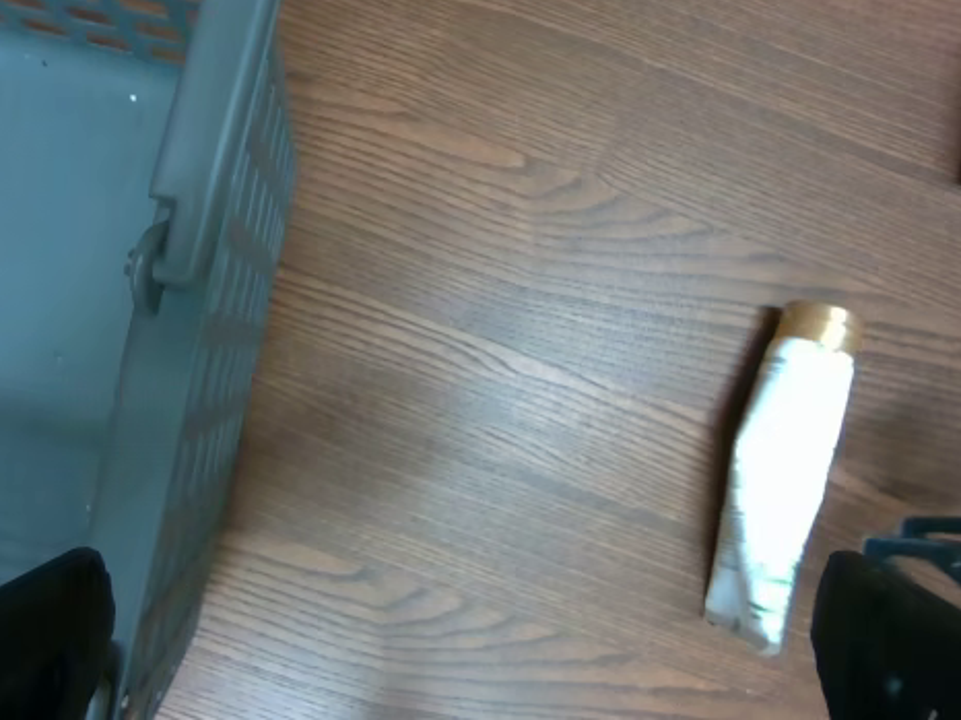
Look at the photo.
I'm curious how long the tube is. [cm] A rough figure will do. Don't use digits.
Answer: Twenty-two centimetres.
